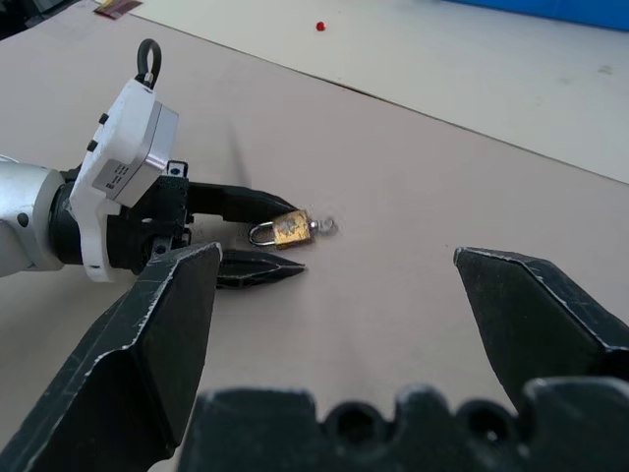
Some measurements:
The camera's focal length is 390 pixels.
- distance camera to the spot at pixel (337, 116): 321 mm
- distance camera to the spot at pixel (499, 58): 335 mm
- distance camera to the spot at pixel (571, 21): 338 mm
